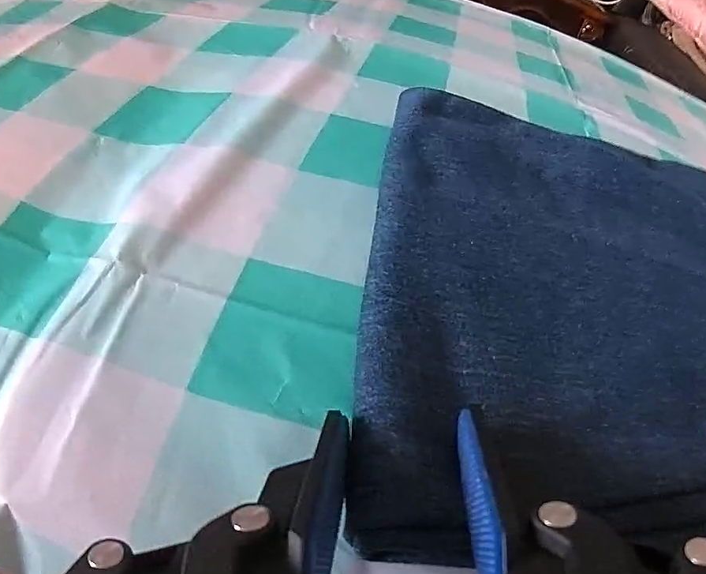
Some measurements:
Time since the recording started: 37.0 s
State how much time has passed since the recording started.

37.0 s

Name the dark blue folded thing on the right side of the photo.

Folded denim fabric, like jeans

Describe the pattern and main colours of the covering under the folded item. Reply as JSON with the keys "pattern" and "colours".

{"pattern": "checked", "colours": ["green", "pink", "pale blue"]}

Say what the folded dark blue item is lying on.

A checked tablecloth

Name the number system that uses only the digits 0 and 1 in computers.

Binary

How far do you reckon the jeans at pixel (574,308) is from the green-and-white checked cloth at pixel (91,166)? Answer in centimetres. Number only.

21.0

